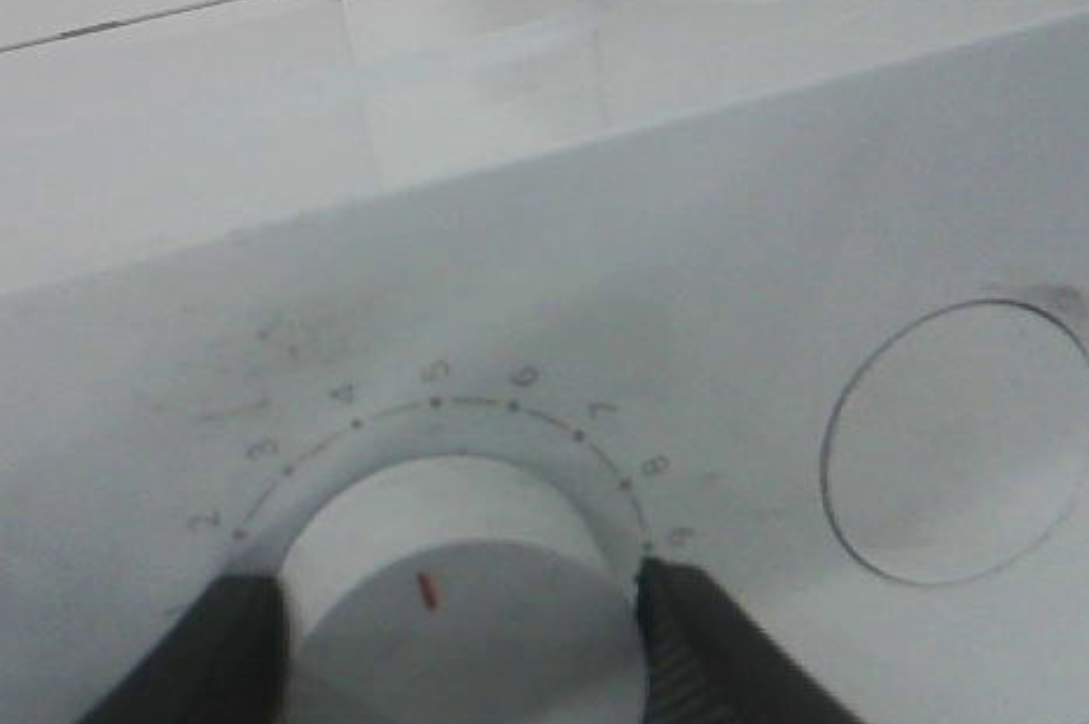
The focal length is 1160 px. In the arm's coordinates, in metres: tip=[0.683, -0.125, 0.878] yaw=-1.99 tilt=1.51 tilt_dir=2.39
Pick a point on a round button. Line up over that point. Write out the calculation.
Round button: pixel (963, 440)
Spot straight below the gripper: (451, 653)
Error right in the picture ≈ -0.009 m (measured parallel to the ground, though from here the point appears right of the landing spot)
Error up in the picture ≈ -0.011 m (measured parallel to the ground, though from here the point appears above the landing spot)
Picture right, in the arm's axes = (cos(yaw), sin(yaw)) = (cos(-1.99), sin(-1.99)) = (-0.407, -0.913)
Picture up, in the arm's axes = (-sin(yaw), cos(yaw)) = (0.913, -0.407)
Move = error right · picture right + error up · picture up = -0.009 · (-0.407, -0.913) + (-0.011) · (0.913, -0.407) = (-0.006, 0.013) m
New position = tip + move = (0.683, -0.125) + (-0.006, 0.013) = (0.677, -0.112) m
Distance to move = √((-0.006)² + 0.013²) = 0.014 m
Lined up to begin with (within 0.02 m)? 0.014 < 0.02, so yes
